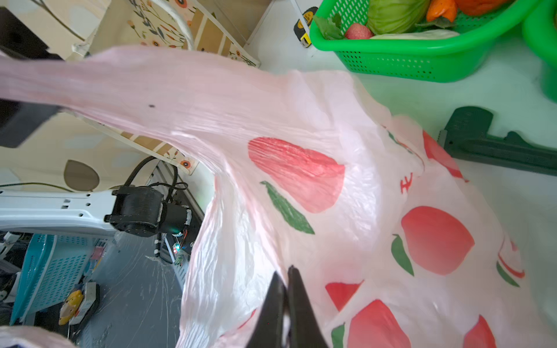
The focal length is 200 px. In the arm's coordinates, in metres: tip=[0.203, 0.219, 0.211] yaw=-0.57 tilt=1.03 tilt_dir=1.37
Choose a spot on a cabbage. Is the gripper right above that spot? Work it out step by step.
Cabbage: at (393, 16)
Spot straight below the gripper: (362, 274)
Offset right in the image ≈ 0.110 m
Offset up in the image ≈ 0.309 m
Image right, in the arm's axes = (cos(yaw), sin(yaw)) = (cos(-0.57), sin(-0.57)) = (0.842, -0.540)
Image up, in the arm's axes = (-sin(yaw), cos(yaw)) = (0.540, 0.842)
Move = offset right × image right + offset up × image up = 0.110 × (0.842, -0.540) + 0.309 × (0.540, 0.842) = (0.259, 0.201) m
New position = tip + move = (0.203, 0.219) + (0.259, 0.201) = (0.462, 0.420) m
Distance to move = √(0.259² + 0.201²) = 0.328 m
Lined up (within 0.02 m)? 0.328 ≥ 0.02, so no
